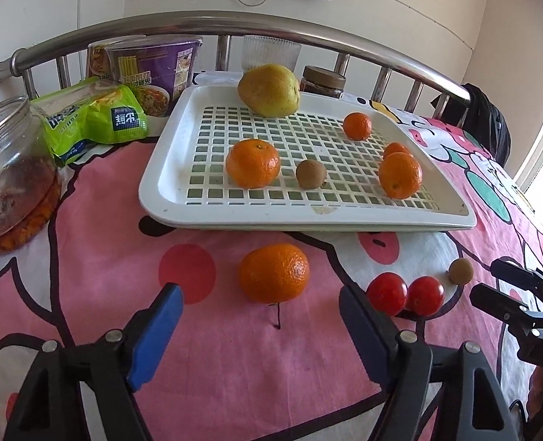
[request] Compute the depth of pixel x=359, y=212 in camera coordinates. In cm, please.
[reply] It's roughly 15.6 cm from the lens.
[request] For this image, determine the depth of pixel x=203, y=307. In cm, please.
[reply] Pixel x=203, y=307 sits about 13.3 cm away.
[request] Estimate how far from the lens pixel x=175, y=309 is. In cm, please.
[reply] Pixel x=175, y=309 sits about 9.9 cm away.
